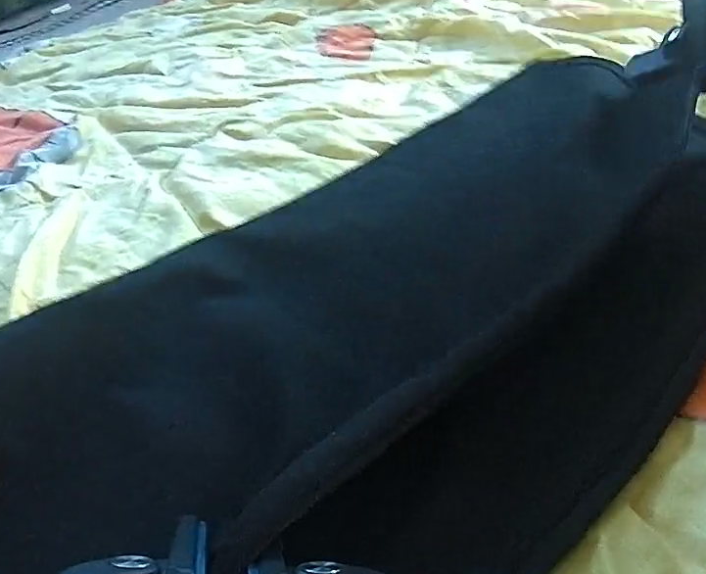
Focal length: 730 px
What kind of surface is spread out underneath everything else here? It is a wrinkled, pale yellow cloth with some orange patches.
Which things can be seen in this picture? Black cloth item, yellow patterned sheet, gripper tips
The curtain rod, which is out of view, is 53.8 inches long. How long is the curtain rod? 53.8 inches
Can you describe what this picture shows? A large piece of black fabric, possibly a garment, lies across a crumpled yellow sheet with orange patches, with the gripper's tips at the bottom edge.
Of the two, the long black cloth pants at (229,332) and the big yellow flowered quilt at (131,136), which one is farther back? The big yellow flowered quilt.
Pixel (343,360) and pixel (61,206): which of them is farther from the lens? Pixel (61,206).
